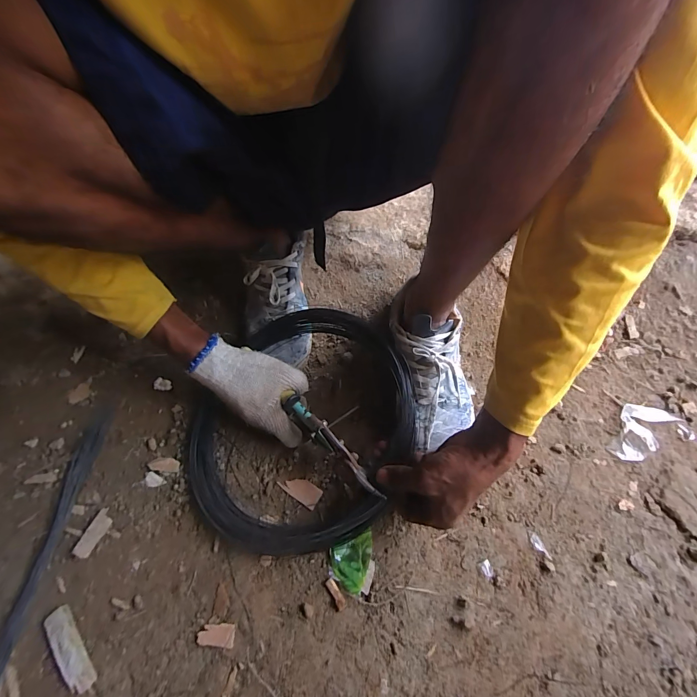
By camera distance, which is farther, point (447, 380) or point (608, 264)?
point (447, 380)

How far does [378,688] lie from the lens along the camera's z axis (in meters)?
0.343

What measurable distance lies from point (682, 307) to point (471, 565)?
57.9 cm

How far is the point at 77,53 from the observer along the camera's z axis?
171mm

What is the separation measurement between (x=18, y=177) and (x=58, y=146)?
0.026 meters

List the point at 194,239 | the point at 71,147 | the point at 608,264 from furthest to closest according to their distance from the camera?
1. the point at 194,239
2. the point at 608,264
3. the point at 71,147

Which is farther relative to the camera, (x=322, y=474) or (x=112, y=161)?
(x=322, y=474)

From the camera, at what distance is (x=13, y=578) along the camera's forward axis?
0.410 metres

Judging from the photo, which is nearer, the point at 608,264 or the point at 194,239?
the point at 608,264

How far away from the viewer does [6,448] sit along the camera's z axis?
19.05 inches

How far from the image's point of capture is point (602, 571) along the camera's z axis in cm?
38.7

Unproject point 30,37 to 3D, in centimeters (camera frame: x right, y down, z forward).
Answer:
(-14.6, -14.2, 15.6)

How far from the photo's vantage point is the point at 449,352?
0.455 m

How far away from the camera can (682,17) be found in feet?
0.601

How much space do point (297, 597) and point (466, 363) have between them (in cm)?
39.2

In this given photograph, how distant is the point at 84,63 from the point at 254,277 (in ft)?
1.037

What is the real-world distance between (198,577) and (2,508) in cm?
29.2

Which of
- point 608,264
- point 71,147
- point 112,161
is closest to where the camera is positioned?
point 71,147

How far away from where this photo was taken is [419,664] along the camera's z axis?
35.1 cm

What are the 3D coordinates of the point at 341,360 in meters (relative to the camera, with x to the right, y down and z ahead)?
(-0.011, 0.020, 0.549)

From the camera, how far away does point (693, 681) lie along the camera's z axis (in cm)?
33.6

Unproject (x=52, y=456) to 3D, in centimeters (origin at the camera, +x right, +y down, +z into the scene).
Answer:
(-41.8, 15.3, 48.1)

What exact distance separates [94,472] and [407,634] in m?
0.444
